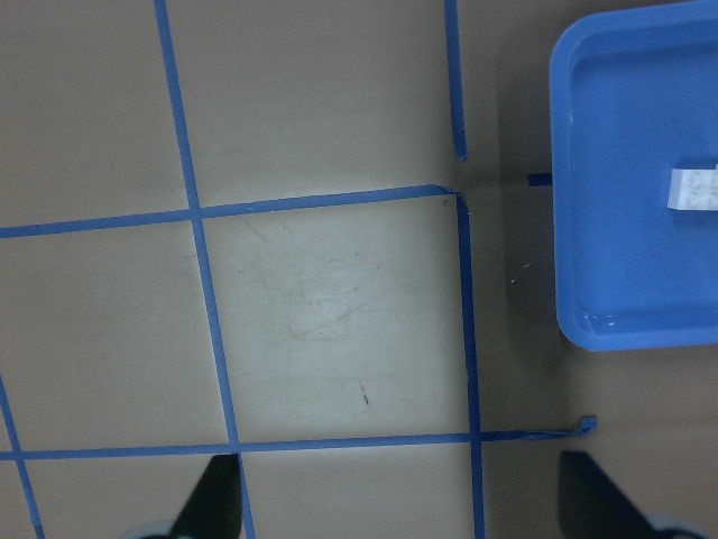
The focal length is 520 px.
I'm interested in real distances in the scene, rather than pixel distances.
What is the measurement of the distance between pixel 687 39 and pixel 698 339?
0.240m

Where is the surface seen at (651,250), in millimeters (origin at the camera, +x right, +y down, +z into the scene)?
(248, -15, 447)

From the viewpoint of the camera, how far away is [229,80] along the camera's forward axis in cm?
44.8

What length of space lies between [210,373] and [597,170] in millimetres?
403

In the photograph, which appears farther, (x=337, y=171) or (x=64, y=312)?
(x=64, y=312)

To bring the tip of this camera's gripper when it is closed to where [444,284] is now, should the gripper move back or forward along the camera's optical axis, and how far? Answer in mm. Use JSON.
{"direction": "forward", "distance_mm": 312}

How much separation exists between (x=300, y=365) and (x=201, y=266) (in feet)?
0.437

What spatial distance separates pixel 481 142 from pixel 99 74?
340 mm

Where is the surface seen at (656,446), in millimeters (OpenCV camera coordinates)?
(276, 168, 488)

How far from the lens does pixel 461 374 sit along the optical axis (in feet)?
1.609

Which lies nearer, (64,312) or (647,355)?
(647,355)

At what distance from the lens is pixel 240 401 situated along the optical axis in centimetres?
51.8

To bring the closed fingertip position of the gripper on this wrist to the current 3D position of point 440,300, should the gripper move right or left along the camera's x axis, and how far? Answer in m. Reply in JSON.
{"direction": "right", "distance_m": 0.058}

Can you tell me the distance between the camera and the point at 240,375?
1.679ft

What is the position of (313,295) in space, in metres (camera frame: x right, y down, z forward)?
(-0.047, 0.026, 0.486)

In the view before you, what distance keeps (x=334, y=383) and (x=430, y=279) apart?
13.9 cm

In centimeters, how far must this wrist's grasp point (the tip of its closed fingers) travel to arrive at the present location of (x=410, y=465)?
38.4

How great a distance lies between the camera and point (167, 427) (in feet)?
1.746

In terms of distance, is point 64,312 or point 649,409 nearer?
point 649,409

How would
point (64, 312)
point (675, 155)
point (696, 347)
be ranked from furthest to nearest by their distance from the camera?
point (64, 312) → point (696, 347) → point (675, 155)

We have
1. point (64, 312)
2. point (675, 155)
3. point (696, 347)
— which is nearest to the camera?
point (675, 155)

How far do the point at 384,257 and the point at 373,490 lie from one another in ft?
0.793

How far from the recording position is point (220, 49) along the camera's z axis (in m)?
0.443

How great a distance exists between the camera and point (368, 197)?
46.0 centimetres

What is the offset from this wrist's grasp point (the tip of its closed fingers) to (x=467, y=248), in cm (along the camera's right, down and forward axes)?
(8.0, -7.6, 30.3)

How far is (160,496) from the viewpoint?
0.553 m

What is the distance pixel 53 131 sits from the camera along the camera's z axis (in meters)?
0.472
